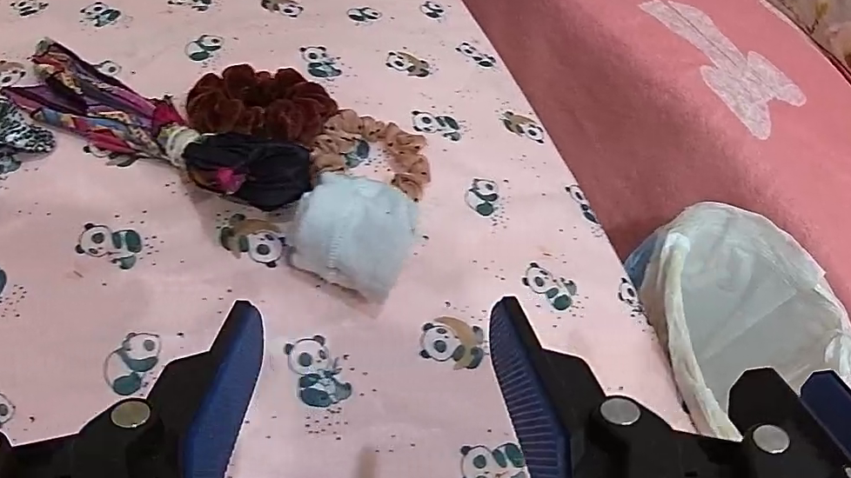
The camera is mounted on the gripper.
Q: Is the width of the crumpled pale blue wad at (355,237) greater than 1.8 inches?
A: yes
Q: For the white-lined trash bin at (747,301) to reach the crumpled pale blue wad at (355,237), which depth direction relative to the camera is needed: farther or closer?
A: closer
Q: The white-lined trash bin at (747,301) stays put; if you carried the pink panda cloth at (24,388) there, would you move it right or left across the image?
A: right
